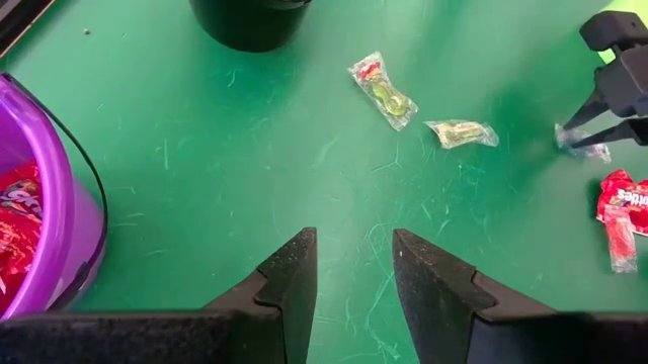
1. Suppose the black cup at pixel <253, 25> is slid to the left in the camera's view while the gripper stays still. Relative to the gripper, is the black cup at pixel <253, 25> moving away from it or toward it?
Away from it
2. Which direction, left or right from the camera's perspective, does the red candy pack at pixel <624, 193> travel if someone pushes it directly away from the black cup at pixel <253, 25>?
Right
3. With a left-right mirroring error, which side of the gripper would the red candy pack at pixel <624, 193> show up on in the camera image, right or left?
Left
